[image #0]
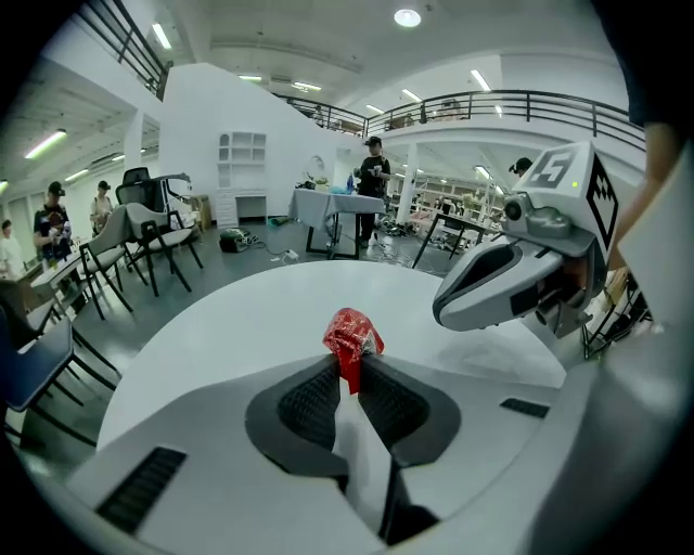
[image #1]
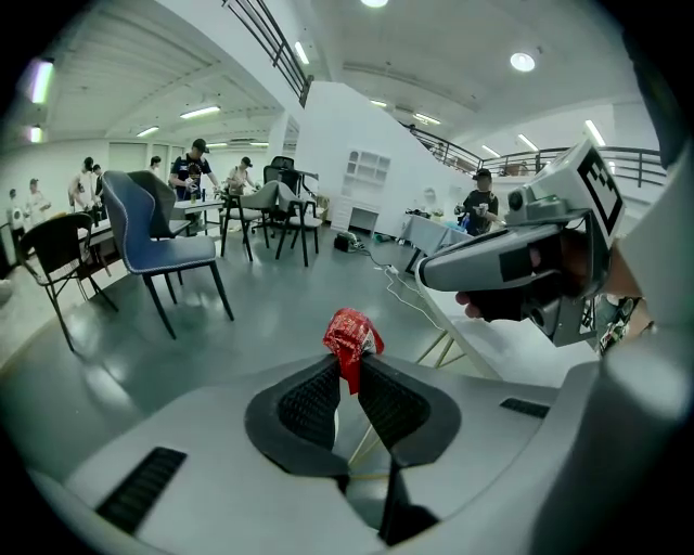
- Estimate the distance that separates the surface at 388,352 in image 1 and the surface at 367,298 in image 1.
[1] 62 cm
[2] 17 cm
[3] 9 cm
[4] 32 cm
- 1
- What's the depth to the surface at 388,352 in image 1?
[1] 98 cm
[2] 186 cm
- 1
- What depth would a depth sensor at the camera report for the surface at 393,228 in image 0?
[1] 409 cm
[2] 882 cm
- 1
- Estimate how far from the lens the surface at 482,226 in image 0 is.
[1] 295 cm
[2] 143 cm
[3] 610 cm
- 2
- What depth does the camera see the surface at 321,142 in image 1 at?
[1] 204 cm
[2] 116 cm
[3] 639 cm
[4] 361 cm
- 4
